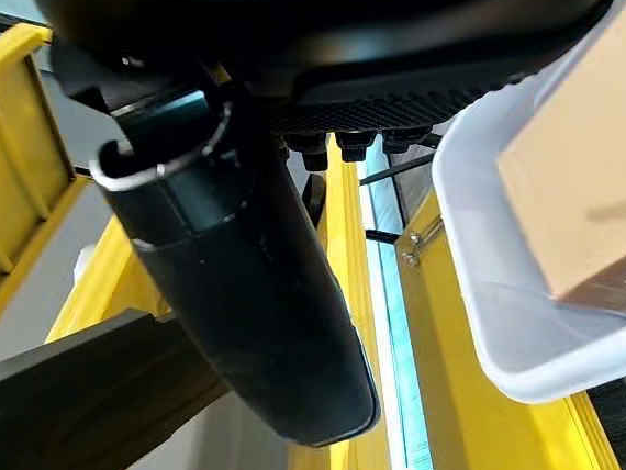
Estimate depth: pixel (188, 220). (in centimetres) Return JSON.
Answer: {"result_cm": 5.0}
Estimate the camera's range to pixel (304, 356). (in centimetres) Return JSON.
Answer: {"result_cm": 6.3}
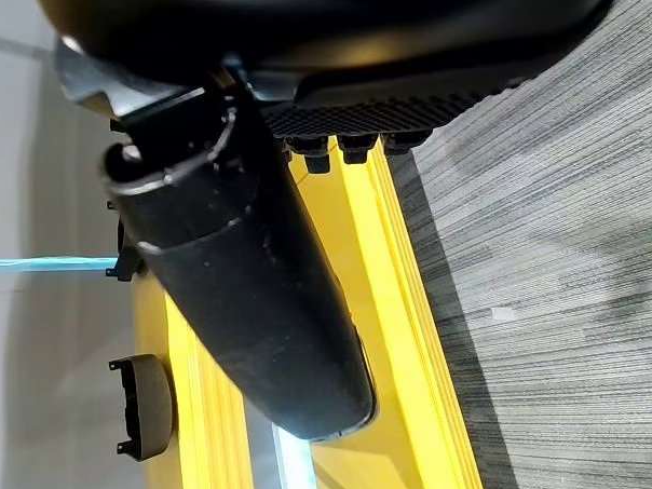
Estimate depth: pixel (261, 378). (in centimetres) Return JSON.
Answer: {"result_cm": 8.8}
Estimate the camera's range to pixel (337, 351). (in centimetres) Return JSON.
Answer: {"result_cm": 8.9}
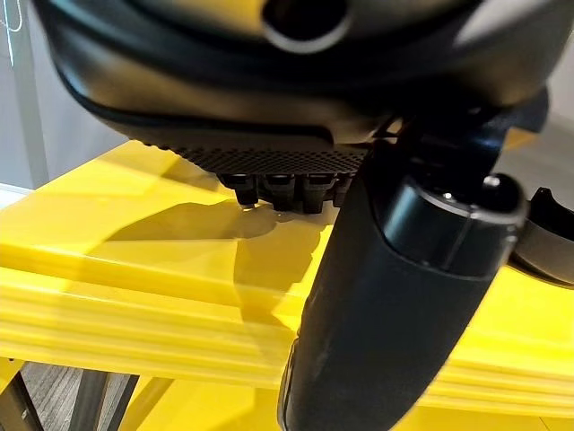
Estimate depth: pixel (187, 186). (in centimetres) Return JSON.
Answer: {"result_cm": 15.8}
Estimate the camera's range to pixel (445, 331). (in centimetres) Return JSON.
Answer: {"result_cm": 6.7}
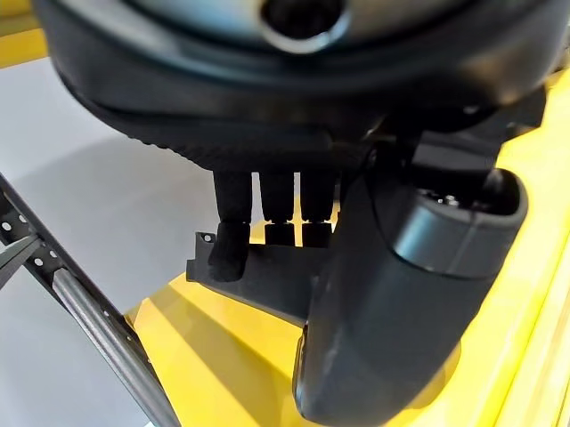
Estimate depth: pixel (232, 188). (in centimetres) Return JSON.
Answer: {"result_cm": 12.3}
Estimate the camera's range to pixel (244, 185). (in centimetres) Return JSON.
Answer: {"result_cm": 12.4}
